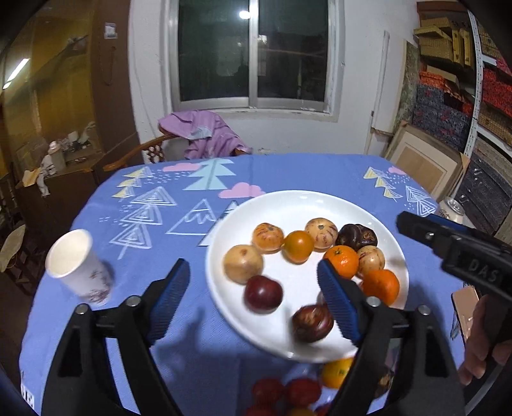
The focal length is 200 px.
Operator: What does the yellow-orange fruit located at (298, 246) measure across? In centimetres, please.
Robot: 3.7cm
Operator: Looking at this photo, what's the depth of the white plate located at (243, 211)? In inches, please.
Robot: 11.0in
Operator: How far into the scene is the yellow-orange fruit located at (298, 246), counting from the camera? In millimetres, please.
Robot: 224mm
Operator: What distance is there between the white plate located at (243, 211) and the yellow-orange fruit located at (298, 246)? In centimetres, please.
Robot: 9.6cm
